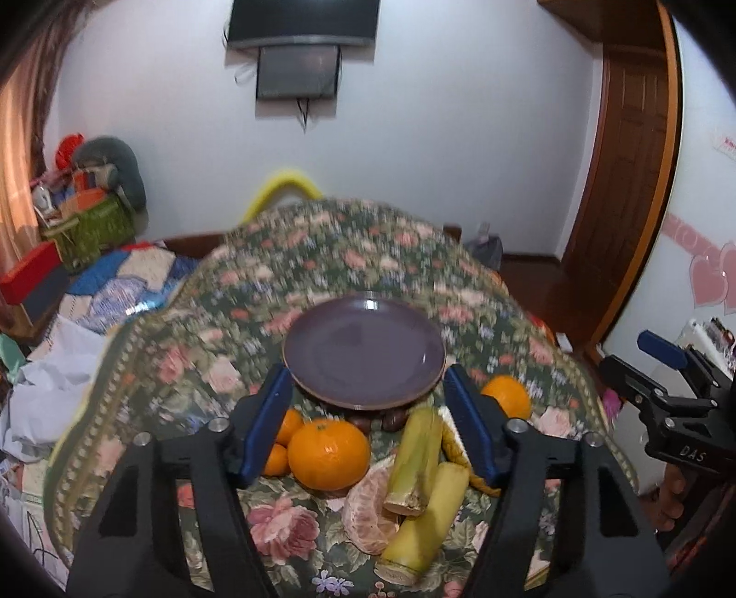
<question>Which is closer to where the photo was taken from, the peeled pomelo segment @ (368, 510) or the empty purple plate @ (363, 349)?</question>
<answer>The nearer one is the peeled pomelo segment.</answer>
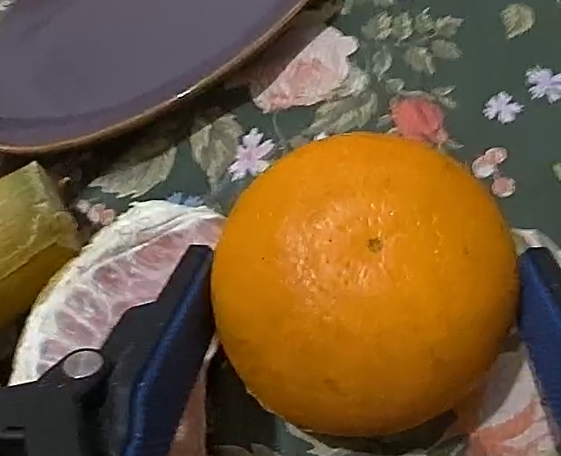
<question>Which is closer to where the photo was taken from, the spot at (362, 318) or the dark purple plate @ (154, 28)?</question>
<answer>The nearer one is the spot at (362, 318).</answer>
